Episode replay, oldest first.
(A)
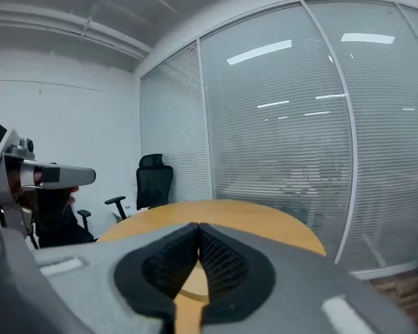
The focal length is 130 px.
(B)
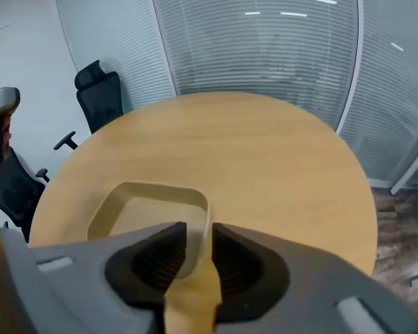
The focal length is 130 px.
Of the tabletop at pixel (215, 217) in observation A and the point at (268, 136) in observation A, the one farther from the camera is the point at (268, 136) in observation A.
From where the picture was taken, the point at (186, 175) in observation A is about one thousand three hundred fifty-nine millimetres away.
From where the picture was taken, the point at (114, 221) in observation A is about one thousand five hundred fifty-nine millimetres away.
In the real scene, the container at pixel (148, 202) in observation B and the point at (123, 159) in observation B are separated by two hundred four millimetres, point to point.
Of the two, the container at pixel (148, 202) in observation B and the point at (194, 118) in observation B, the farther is the point at (194, 118) in observation B.
